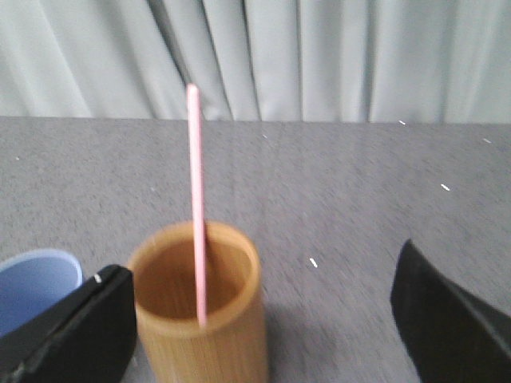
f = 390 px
Does the blue cup at (40, 277) lie left or right of the jaws?
=> left
Which way should I jog the tool to line it up with the pale pink chopstick at (192, 92), left or right?
=> left
How far to go forward till I'm level with the blue cup at (40, 277), in mm? Roughly is fine.
=> 154 millimeters
Would you say the bamboo cylinder at (224, 351) is less than 51 millimeters from the gripper's fingertips?
=> no
Would the jaws have to travel up or down in the wrist-cam image to be aimed directly at the pale pink chopstick at (192, 92)?
=> up
Range to the pale pink chopstick at (192, 92), in mm? Roughly is fine.
=> 248 millimeters
